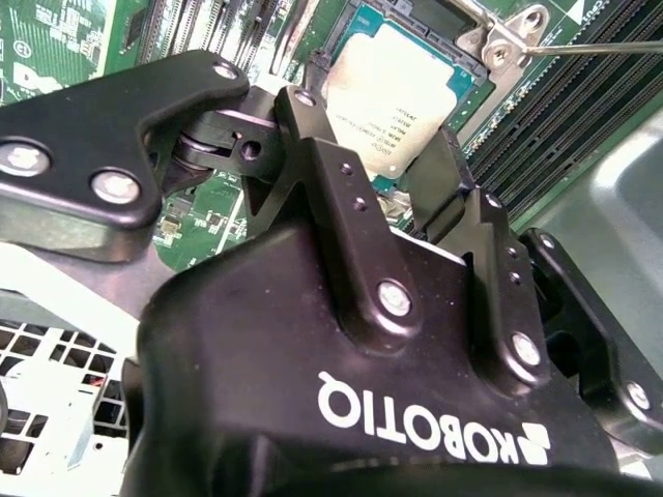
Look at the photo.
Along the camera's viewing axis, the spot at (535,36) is 13.0 centimetres out.
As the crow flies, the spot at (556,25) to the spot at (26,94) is 17.8 centimetres.
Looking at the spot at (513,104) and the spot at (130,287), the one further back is the spot at (513,104).
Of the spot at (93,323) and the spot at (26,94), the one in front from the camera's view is the spot at (93,323).
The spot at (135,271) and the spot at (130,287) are 0.3 centimetres apart.
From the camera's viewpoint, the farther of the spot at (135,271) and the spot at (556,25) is the spot at (556,25).
